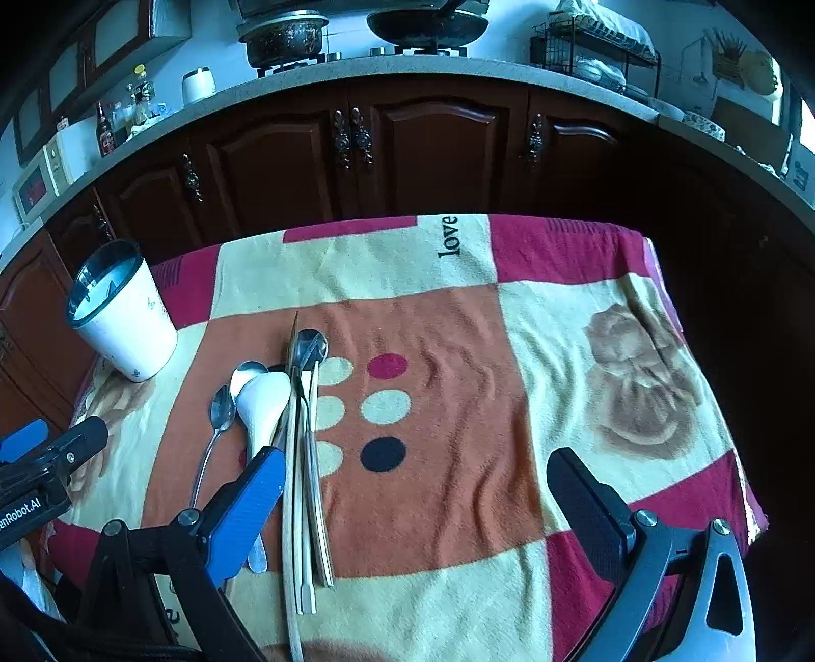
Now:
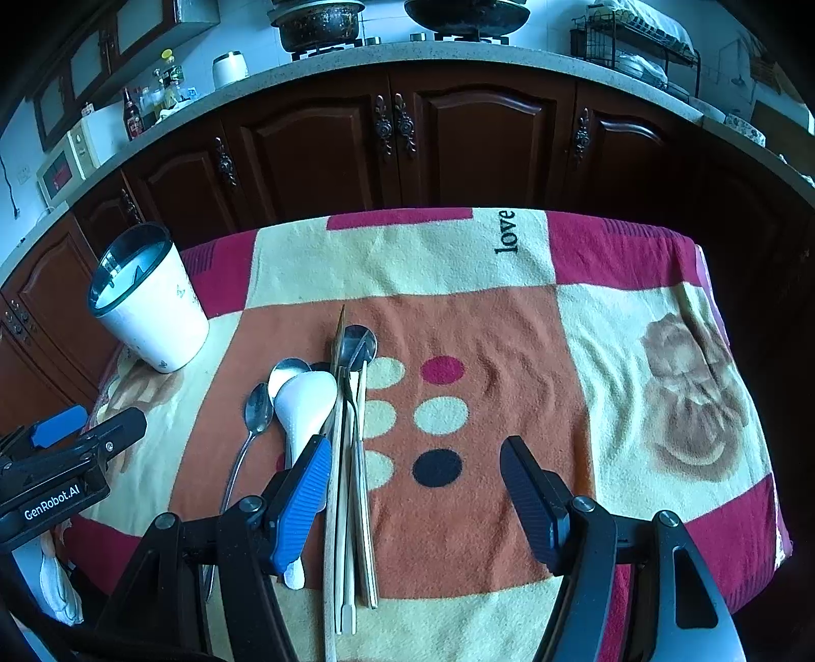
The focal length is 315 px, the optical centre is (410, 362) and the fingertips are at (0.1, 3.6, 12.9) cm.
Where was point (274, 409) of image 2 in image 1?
[236, 408]
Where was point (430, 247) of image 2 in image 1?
[377, 254]
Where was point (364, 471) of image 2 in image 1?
[316, 460]
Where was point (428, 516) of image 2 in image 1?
[376, 499]
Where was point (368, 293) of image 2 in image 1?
[320, 299]
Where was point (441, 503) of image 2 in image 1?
[387, 486]
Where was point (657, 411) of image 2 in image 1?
[601, 395]
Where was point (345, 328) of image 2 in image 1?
[298, 332]
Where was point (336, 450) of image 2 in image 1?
[291, 442]
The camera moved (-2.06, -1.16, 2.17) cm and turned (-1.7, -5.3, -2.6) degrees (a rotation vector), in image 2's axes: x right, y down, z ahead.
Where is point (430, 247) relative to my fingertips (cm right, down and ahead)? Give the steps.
In image 1: (377, 254)
Lens distortion: too large to triangulate
Estimated depth ~ 31.1 cm
Right of the camera ~ 2.1 cm
Down from the camera ~ -11.9 cm
Offset = (right, down, depth) - fingertips = (2.1, -11.9, 31.1) - (0.1, 3.6, 12.9) = (2.0, -15.5, 18.2) cm
Would the fingertips close on that exact spot? no
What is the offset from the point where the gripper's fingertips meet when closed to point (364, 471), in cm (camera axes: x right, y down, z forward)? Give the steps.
In image 1: (316, 460)
Lens distortion: small
With the camera's turn undone = (316, 460) rotated by (1.7, 5.3, 2.6) degrees = (344, 444)
Parallax in y = 444 - 471 = -27 px
Pixels from centre = 444 - 362 = 82 px
Depth = (focal length * move down - pixels from centre * move ahead) / parallax = (315 * (-1.16) - 82 * 2.17) / (-27) = (-365.4 - 177.94) / (-27) = -543.34 / (-27) = 20.1 cm
Right of the camera ~ -3.1 cm
Down from the camera ~ 7.4 cm
Offset = (right, down, depth) - fingertips = (-3.1, 7.4, 20.1) - (0.1, 3.6, 12.9) = (-3.2, 3.8, 7.2) cm
Would the fingertips close on that exact spot? no
